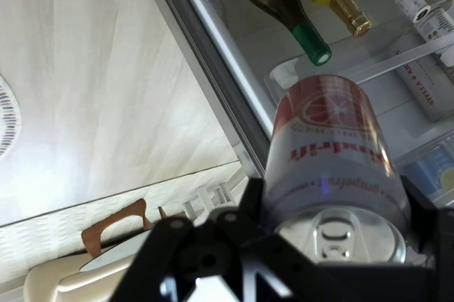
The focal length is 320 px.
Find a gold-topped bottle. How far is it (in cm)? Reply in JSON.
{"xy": [354, 19], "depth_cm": 43.5}
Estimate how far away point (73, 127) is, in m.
1.779
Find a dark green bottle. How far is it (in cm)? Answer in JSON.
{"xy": [312, 43], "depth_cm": 40.9}
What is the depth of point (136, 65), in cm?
163.4
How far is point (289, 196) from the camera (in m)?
0.129
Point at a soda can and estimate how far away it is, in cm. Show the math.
Position in the image: (334, 143)
Endpoints: (268, 162), (399, 177)
Size in the image = sqrt((399 - 268)**2 + (177 - 162)**2) = 132 px
Actual size ~ 5.9 cm
Distance from the camera = focal length * actual size / size in the image = 320 * 5.9 / 132 = 14.3 cm
